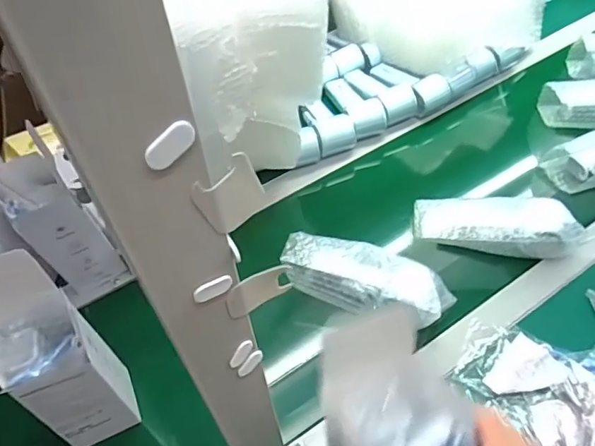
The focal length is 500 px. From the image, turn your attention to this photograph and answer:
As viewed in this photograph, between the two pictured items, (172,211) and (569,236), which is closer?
(172,211)

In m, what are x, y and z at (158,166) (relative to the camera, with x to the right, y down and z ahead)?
(-0.043, -0.018, 0.156)

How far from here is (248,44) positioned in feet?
1.89

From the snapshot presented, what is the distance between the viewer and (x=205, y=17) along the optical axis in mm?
545

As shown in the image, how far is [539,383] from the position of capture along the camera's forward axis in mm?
546

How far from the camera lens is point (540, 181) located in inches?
30.43

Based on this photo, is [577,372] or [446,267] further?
[446,267]

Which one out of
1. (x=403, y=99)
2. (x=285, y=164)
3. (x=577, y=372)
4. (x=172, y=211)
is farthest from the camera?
(x=403, y=99)

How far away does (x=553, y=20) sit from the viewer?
1.14 meters

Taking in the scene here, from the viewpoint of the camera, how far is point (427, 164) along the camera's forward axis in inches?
39.60

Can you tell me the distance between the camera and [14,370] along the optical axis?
437 millimetres

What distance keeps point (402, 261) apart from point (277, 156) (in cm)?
22.8

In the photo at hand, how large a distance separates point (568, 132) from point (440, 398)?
2.200 feet

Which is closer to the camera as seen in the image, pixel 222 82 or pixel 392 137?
pixel 222 82

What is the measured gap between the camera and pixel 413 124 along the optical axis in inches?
33.71

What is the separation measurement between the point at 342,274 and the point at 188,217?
1.448 feet

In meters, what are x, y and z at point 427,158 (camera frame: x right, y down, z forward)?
(0.258, -0.129, 0.999)

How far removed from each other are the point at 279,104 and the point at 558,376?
452 millimetres

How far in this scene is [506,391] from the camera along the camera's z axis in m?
0.55

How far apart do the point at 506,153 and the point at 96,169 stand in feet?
3.54

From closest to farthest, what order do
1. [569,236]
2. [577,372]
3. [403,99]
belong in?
[577,372]
[569,236]
[403,99]

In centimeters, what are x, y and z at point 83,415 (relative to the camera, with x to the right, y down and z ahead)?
(-21.4, 19.3, 50.1)

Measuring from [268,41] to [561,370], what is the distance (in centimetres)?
49.3
